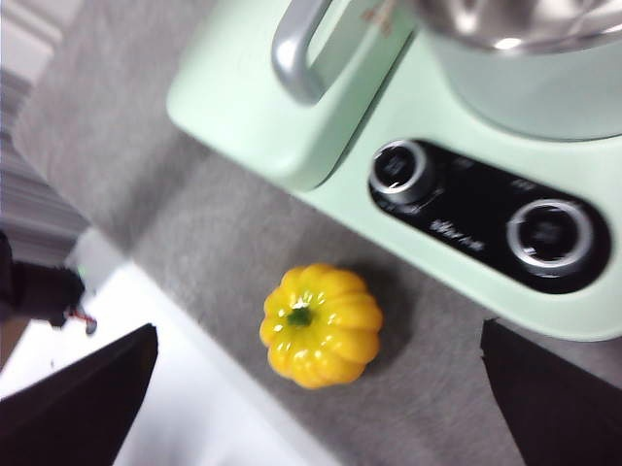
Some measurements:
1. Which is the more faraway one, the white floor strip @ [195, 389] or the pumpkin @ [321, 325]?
the white floor strip
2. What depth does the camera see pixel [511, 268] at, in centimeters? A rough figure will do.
22 cm
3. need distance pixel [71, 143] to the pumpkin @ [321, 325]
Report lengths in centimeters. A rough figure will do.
49 cm
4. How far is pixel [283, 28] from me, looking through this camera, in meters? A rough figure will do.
0.25 m
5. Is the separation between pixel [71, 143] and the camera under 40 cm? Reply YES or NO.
NO
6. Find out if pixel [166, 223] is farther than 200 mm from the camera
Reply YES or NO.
YES
